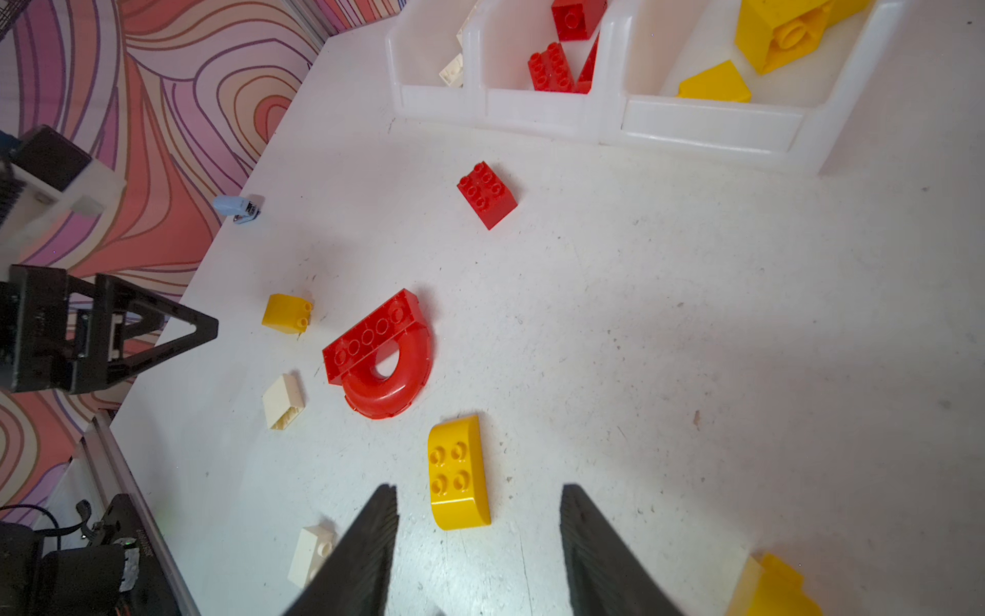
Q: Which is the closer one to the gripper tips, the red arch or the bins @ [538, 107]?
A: The red arch is the closer one.
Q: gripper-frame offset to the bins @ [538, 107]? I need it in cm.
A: Move the gripper 5 centimetres right, 10 centimetres up and 24 centimetres forward.
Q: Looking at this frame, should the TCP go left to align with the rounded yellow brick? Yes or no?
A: Yes
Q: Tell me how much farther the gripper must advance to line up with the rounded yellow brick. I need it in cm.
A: Around 9 centimetres to go.
